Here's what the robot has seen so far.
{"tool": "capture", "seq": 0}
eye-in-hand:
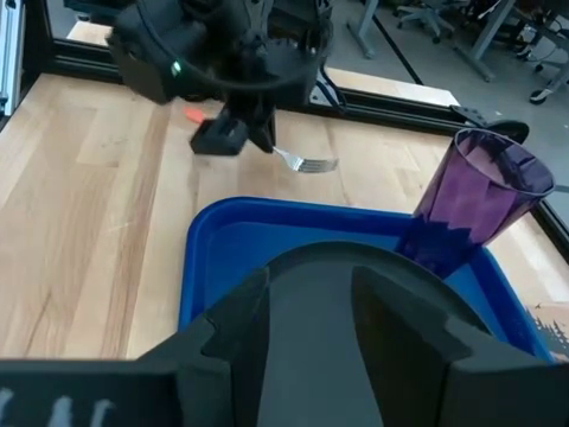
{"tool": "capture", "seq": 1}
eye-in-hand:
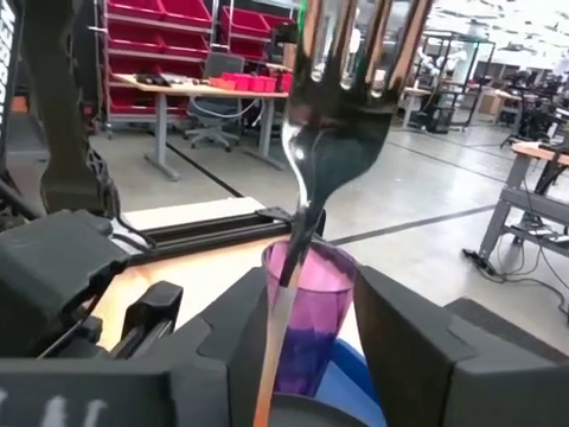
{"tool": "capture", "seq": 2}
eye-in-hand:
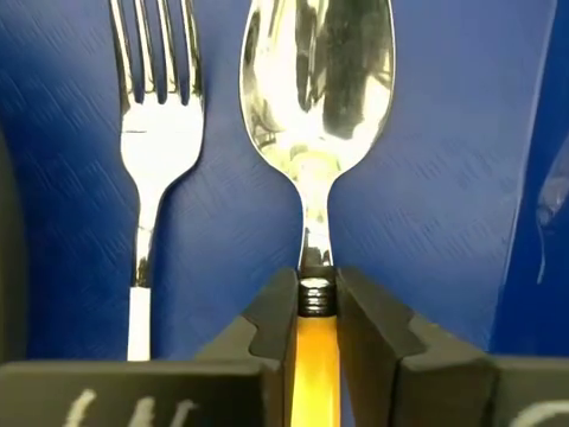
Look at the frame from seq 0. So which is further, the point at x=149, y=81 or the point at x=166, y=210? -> Between the point at x=149, y=81 and the point at x=166, y=210, the greater distance from the camera belongs to the point at x=166, y=210.
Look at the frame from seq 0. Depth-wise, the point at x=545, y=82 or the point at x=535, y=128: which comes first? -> Between the point at x=545, y=82 and the point at x=535, y=128, the one more in the foreground is the point at x=535, y=128.
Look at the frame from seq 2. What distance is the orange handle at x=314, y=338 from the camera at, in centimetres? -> Seen from the camera, the orange handle at x=314, y=338 lies at a depth of 10 cm.
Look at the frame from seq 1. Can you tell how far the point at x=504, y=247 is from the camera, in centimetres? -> The point at x=504, y=247 sits 295 cm from the camera.
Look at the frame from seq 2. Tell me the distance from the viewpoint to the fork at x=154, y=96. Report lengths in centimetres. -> The fork at x=154, y=96 has a depth from the camera of 11 cm.
